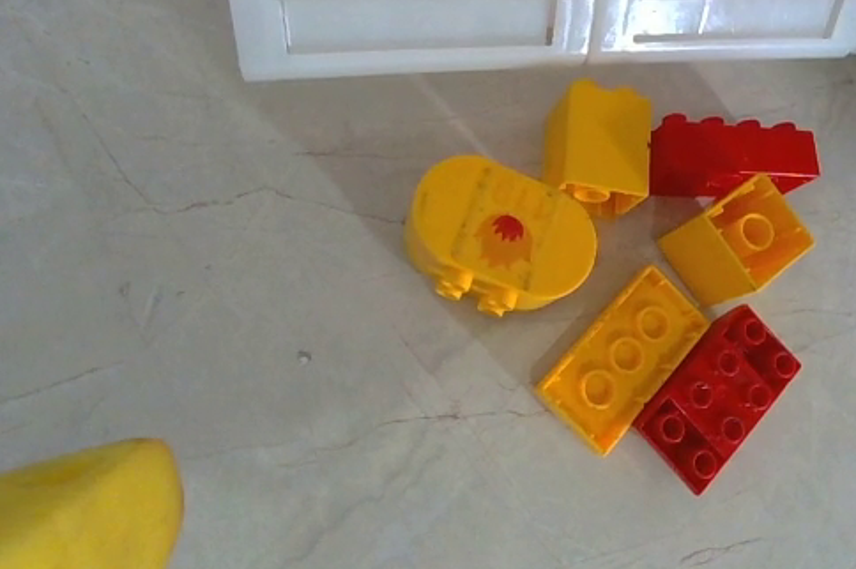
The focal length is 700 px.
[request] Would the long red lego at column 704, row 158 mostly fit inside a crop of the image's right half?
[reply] yes
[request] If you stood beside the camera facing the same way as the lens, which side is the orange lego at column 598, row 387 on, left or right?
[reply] right
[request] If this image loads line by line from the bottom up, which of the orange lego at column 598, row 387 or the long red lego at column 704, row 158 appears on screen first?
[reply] the orange lego
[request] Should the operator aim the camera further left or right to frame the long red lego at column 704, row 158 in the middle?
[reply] right
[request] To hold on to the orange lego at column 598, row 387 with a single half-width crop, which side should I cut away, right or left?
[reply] left
